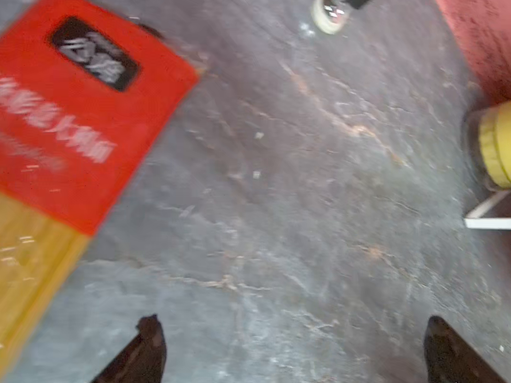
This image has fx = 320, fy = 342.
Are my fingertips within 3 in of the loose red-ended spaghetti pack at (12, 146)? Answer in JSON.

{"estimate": false}

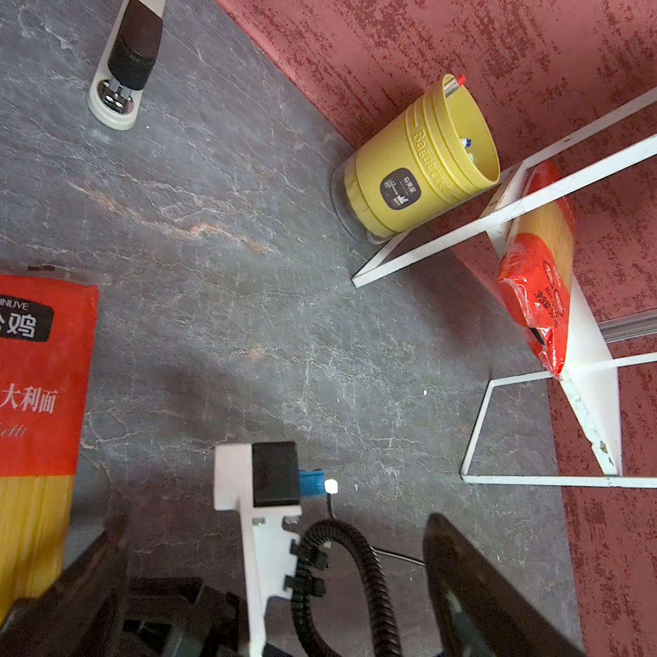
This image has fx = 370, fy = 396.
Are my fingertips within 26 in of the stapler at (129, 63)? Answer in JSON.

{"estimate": true}

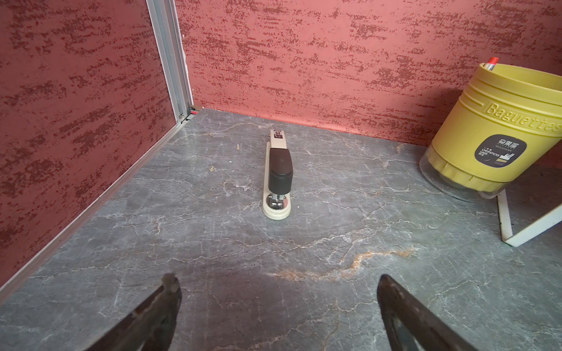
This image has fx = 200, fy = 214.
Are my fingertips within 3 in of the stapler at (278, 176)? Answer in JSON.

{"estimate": false}

